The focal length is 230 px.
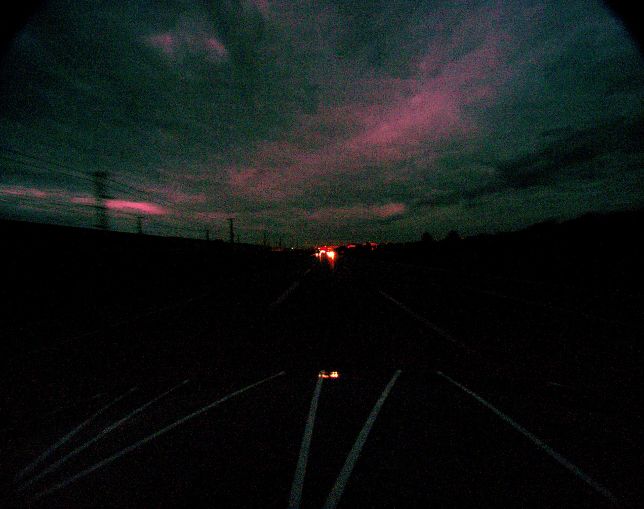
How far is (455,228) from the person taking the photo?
65387 mm

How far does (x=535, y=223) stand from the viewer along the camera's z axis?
4277cm

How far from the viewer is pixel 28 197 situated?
911 inches

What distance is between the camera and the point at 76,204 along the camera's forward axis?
27.6 m

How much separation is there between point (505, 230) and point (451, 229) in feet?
42.2

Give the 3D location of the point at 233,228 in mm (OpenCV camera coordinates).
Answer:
(-29835, -9575, 75056)

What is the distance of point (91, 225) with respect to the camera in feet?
99.9

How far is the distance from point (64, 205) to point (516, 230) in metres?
78.7

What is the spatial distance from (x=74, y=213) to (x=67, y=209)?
193cm

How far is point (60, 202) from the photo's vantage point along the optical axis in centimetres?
2580

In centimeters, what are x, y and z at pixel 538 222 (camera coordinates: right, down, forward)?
(4483, -715, 4702)

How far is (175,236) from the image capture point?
32.1 m

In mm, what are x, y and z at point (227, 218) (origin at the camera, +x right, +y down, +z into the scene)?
(-31612, -12664, 74964)

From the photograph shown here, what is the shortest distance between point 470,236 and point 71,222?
85.1 metres

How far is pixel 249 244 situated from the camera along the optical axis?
63.9 m

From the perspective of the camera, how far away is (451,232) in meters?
65.3
